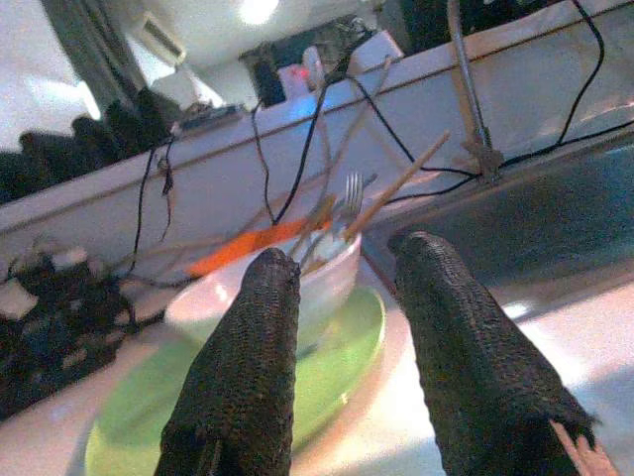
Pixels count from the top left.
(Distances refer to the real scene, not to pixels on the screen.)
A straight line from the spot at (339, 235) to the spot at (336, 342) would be 9.5 centimetres long.
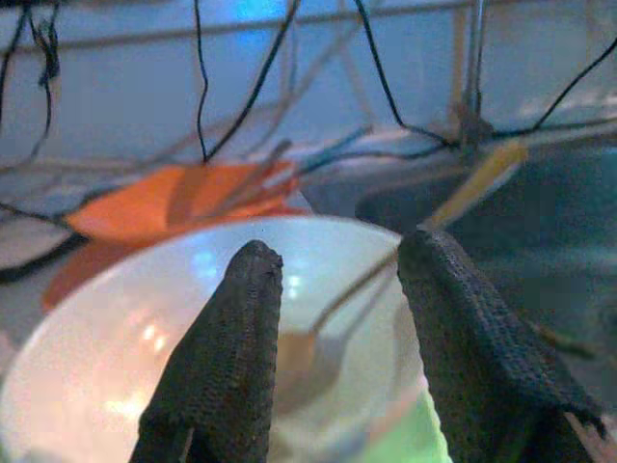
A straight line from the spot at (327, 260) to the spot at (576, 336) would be 44.9 centimetres long.
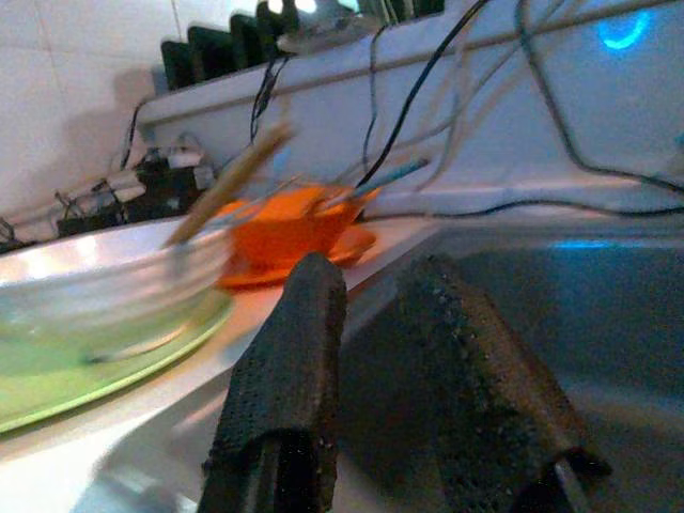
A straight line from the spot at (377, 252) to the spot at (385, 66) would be 24.5 centimetres long.
